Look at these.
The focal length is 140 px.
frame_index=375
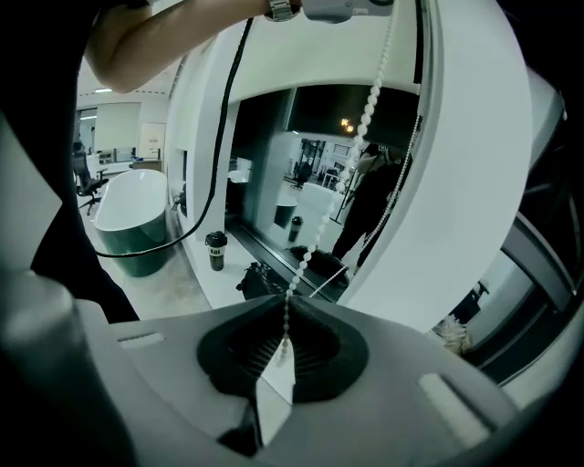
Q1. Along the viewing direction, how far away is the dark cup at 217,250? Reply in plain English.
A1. About 53.9 centimeters.

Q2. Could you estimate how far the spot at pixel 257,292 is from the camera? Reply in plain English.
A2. It's roughly 47.3 centimeters from the lens.

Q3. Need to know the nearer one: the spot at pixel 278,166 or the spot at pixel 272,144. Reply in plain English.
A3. The spot at pixel 272,144 is closer.

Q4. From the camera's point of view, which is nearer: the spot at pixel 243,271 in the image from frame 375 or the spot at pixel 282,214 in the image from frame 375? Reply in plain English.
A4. The spot at pixel 243,271 in the image from frame 375 is in front.

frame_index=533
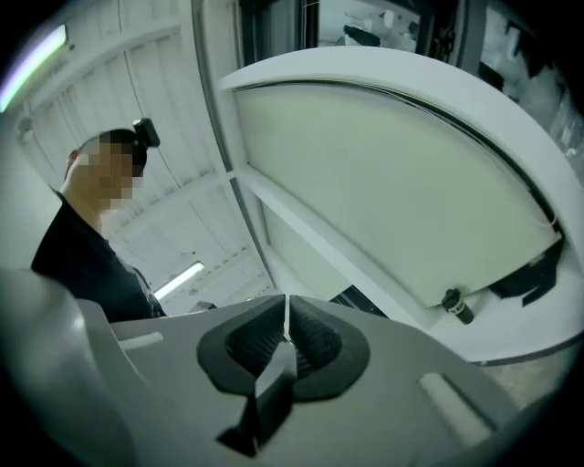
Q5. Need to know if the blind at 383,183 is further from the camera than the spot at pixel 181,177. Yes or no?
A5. No

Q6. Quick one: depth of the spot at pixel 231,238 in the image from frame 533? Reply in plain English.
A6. Close to 243.2 centimeters.

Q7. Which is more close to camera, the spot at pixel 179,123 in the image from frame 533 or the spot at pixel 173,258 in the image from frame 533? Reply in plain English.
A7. Pretty sure it's the spot at pixel 179,123 in the image from frame 533.

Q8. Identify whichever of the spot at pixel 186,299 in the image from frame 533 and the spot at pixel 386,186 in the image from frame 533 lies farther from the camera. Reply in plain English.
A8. The spot at pixel 186,299 in the image from frame 533 sits farther back.

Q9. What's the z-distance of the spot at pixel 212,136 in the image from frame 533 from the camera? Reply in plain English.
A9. Maybe 108.7 centimeters.

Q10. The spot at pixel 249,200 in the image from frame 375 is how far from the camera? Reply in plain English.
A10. Roughly 99.9 centimeters from the viewpoint.

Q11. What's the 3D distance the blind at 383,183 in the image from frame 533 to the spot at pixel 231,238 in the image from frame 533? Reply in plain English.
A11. About 247.3 centimeters.

